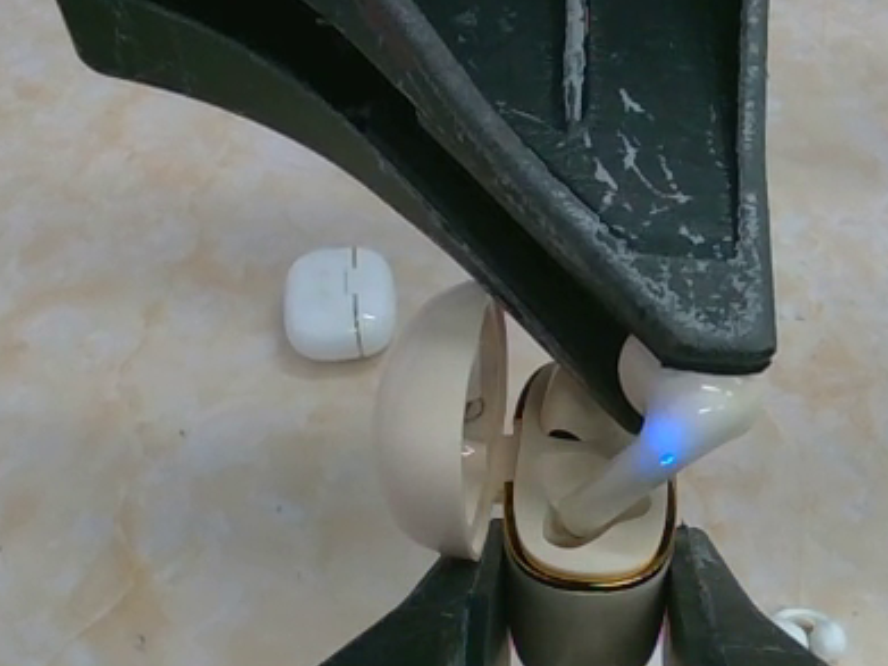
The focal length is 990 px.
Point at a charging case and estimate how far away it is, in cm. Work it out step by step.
Pixel: (464, 467)
Opposite edges: (394, 349), (654, 637)
Size in the image = √((654 - 394)² + (637 - 349)²) = 388 px
Actual size ≈ 5.0 cm
Depth = focal length · actual size / size in the image = 990 · 5.0 / 388 = 12.8 cm
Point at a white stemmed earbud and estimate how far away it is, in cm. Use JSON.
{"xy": [698, 405], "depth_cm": 11.2}
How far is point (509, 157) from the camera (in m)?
0.12
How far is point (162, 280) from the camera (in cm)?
43.0
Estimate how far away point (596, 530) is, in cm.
12.3
